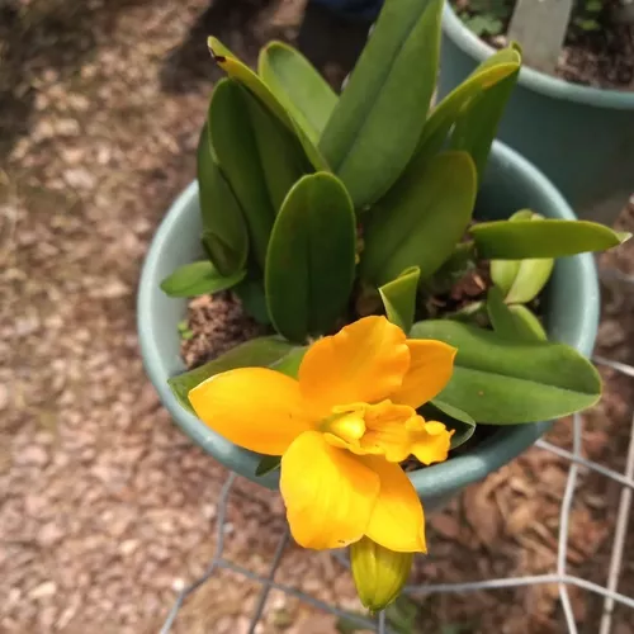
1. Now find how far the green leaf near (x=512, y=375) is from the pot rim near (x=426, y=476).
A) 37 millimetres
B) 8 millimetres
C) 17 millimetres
A
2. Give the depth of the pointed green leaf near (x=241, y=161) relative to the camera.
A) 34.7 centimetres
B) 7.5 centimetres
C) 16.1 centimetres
A
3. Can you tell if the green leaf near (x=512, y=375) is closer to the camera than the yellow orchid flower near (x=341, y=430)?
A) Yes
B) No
B
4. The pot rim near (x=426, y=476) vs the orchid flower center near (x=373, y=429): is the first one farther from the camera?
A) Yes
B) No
A
